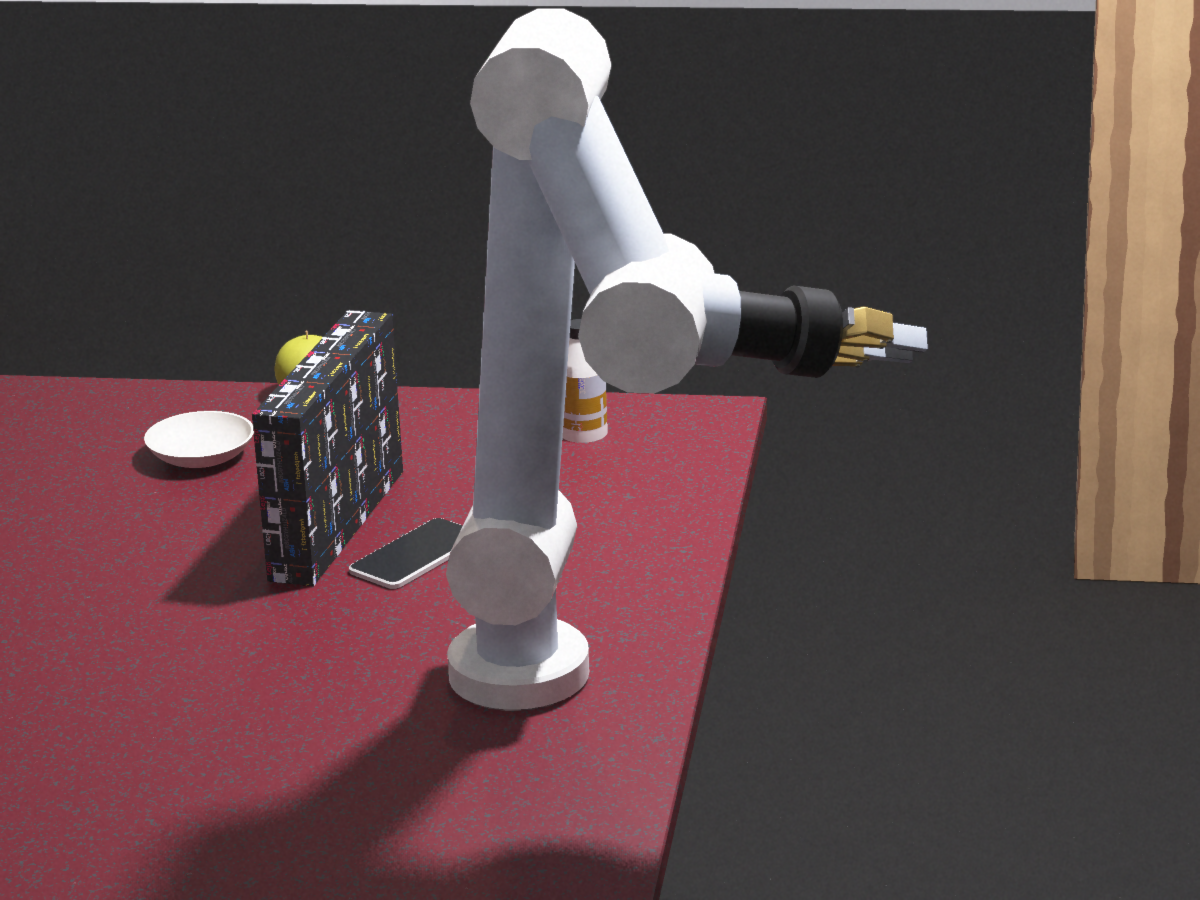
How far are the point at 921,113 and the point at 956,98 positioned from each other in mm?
139

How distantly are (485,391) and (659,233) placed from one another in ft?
0.884

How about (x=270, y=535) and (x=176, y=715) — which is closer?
(x=176, y=715)

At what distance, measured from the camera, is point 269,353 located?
5748 millimetres

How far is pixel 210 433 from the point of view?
3422 mm

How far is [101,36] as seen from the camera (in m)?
7.710

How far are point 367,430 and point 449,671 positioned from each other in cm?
42.0

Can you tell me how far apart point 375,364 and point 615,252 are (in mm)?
718

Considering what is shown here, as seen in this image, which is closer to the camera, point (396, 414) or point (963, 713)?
point (396, 414)

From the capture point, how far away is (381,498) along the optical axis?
326.6 centimetres

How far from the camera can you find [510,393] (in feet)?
8.915

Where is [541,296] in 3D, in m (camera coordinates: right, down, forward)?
(-0.054, -0.141, 2.674)

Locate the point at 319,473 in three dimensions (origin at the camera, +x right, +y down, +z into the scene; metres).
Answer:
(-0.295, 0.025, 3.071)

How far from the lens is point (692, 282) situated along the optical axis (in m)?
2.544

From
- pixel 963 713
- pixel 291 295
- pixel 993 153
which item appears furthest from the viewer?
pixel 993 153

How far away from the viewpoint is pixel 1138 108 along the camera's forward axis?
4.422 m

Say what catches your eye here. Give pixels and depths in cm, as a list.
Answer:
- bottle (583, 396): 336.1 cm
- box (328, 447): 309.0 cm

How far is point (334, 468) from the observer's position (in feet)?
10.212
